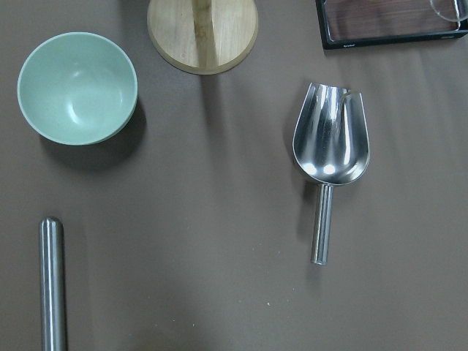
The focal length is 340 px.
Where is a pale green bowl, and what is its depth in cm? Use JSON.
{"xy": [78, 85], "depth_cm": 43.6}
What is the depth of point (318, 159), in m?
0.431
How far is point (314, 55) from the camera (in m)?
0.472
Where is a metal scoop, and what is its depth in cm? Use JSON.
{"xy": [330, 142], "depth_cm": 43.6}
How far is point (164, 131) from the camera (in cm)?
44.5
